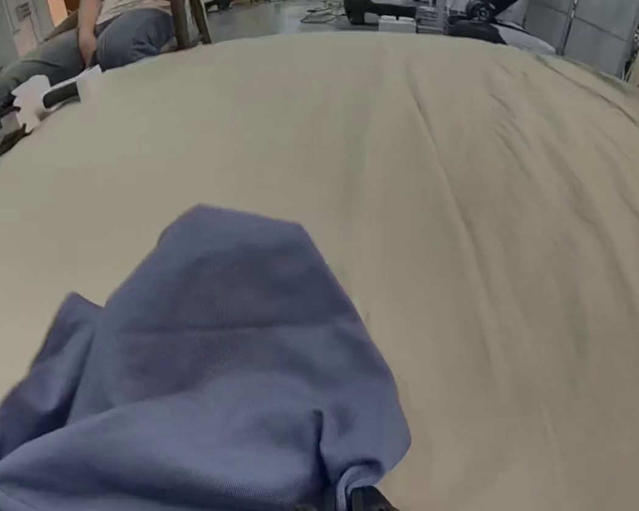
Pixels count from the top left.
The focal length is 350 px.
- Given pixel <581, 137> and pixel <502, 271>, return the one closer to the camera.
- Pixel <502, 271>
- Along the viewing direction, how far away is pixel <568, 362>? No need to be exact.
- Around 0.12 m
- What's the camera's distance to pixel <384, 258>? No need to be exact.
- Around 0.16 m
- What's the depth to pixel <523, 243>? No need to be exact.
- Around 0.17 m
